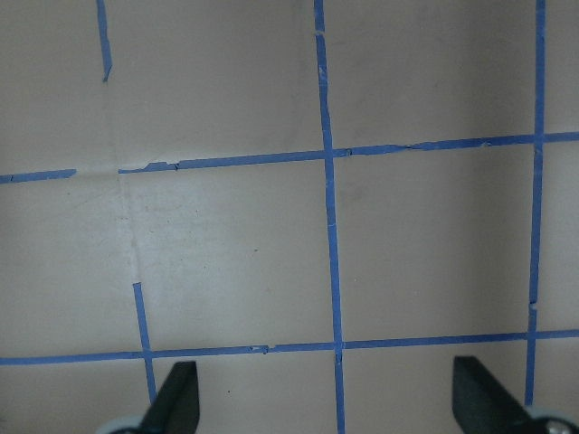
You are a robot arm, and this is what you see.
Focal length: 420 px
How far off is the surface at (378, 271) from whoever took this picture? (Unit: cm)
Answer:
51.1 centimetres.
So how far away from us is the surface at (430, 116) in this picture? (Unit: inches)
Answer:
18.7 inches.
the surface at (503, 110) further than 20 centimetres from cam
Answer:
Yes.
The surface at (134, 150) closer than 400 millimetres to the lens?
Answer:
No.
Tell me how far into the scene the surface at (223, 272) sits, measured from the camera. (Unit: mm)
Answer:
519 millimetres.
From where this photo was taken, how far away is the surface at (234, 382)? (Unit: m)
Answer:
0.546 metres.
